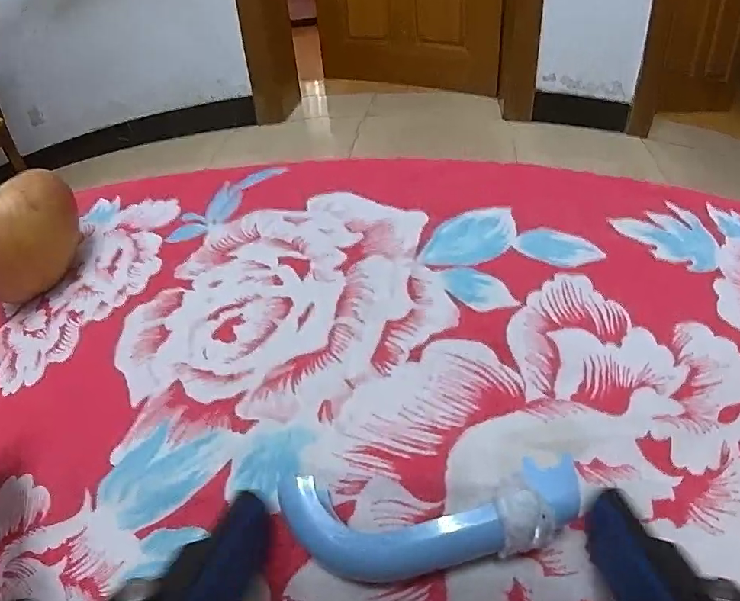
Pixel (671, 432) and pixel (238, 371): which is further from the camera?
pixel (238, 371)
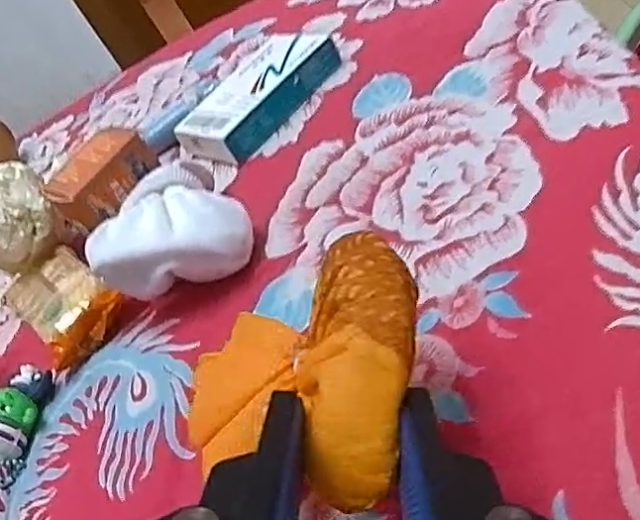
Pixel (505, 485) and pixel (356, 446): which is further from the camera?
pixel (505, 485)
